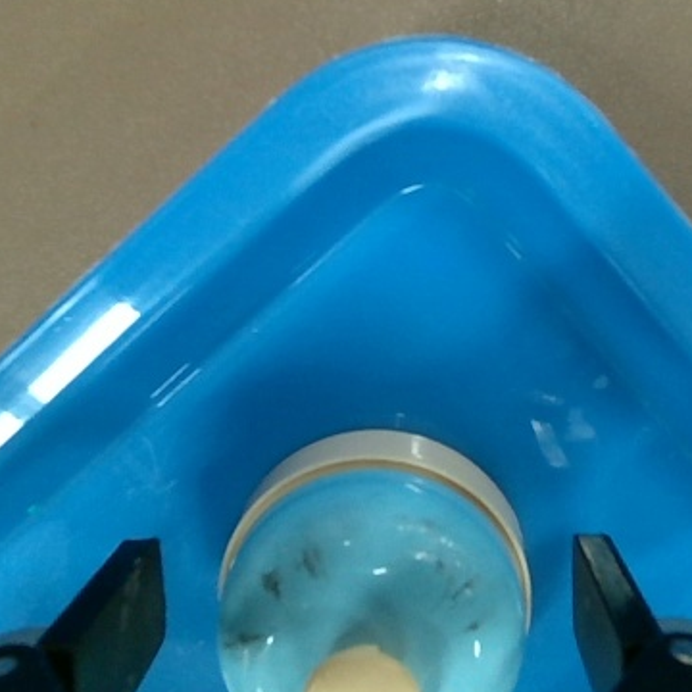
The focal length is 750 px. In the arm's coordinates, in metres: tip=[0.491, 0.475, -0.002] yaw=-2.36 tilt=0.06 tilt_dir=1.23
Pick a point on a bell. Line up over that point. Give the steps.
Bell: at (373, 579)
Spot straight below the gripper: (366, 554)
Gap right in the picture ≈ 0.006 m
Gap up in the picture ≈ 0.013 m (measured parallel to the ground, though from here the point appears below the landing spot)
Picture right, in the arm's axes = (cos(yaw), sin(yaw)) = (cos(-2.36), sin(-2.36)) = (-0.710, -0.704)
Picture up, in the arm's axes = (-sin(yaw), cos(yaw)) = (0.704, -0.710)
Move = gap right * picture right + gap up * picture up = 0.006 * (-0.710, -0.704) + 0.013 * (0.704, -0.710) = (0.005, -0.013) m
New position = tip + move = (0.491, 0.475) + (0.005, -0.013) = (0.496, 0.462) m
Length of the move = sqrt(0.005^2 + (-0.013)^2) = 0.014 m
Lined up to begin with (within 0.02 m)? 0.014 < 0.02, so yes
